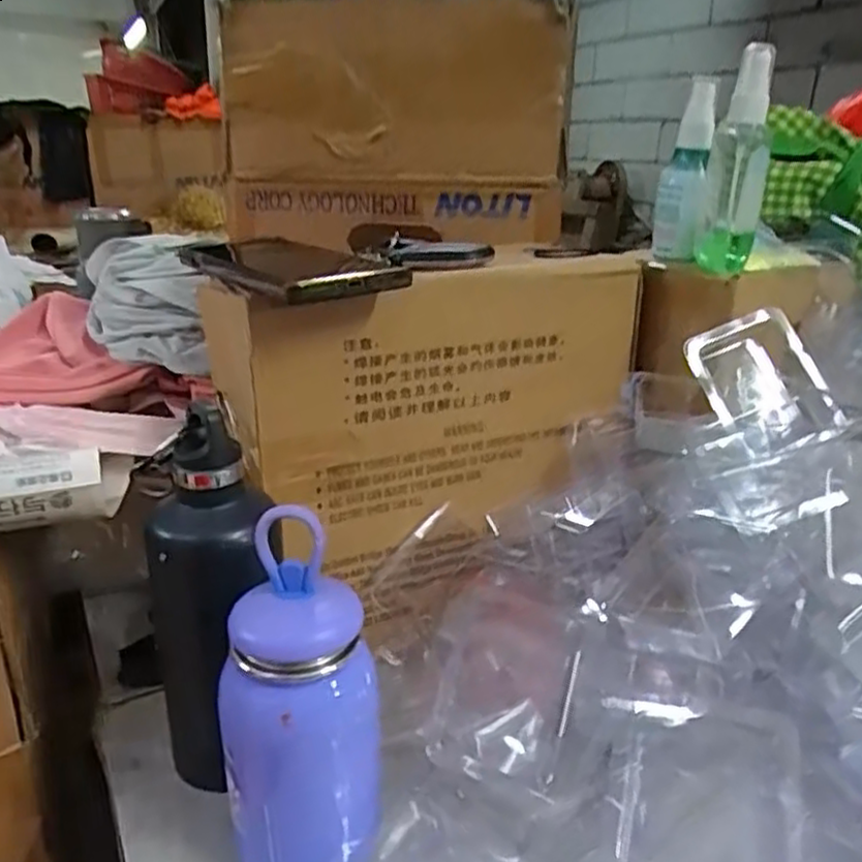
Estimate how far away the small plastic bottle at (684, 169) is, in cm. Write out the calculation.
Edges: (700, 76), (669, 261)
True size ~ 13.1 cm
Apparent size = sqrt((700 - 669)**2 + (261 - 76)**2) = 188 px
Focal length ~ 750 px
Distance = focal length * true size / apparent size = 750 * 13.1 / 188 = 52.3 cm
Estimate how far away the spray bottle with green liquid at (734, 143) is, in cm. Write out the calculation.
Edges: (759, 41), (719, 275)
True size ~ 15.9 cm
Apparent size = sqrt((759 - 719)**2 + (275 - 41)**2) = 237 px
Distance = focal length * true size / apparent size = 750 * 15.9 / 237 = 50.3 cm
